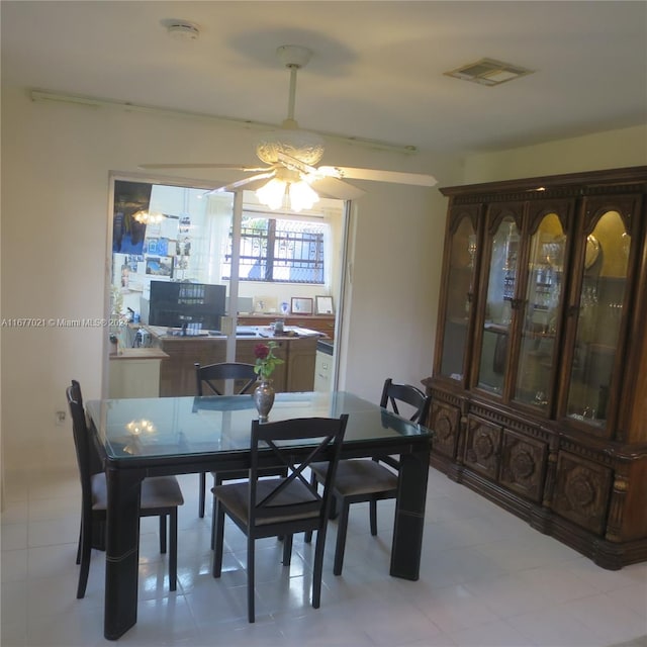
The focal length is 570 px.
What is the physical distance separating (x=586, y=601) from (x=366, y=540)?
1.16 m

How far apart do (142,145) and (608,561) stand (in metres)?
3.84

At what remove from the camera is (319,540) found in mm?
2604

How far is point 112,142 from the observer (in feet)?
12.7

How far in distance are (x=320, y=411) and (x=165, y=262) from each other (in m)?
1.80

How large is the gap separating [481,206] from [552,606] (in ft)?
8.48

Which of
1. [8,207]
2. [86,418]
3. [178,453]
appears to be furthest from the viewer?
[8,207]

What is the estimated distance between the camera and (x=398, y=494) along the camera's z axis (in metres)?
2.91

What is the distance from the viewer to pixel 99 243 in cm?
392

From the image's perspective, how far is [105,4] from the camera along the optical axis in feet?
7.17

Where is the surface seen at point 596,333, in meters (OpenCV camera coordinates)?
(1.61, 0.06, 3.38)

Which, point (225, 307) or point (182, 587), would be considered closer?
point (182, 587)

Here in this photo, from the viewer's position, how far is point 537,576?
303 centimetres

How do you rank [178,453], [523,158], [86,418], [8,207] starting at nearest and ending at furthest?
[178,453] → [86,418] → [8,207] → [523,158]

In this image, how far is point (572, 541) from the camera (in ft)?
11.0

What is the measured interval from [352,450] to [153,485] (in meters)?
0.97

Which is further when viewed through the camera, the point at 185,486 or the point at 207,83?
the point at 185,486

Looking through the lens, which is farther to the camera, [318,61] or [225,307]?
[225,307]

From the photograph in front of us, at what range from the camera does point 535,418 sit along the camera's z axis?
363 centimetres

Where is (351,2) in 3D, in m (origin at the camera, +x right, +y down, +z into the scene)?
(0.10, -1.15, 2.05)

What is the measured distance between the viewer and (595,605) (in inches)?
110

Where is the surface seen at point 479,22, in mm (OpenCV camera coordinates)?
(585, -1126, 2150)

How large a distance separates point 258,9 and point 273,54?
1.54 feet
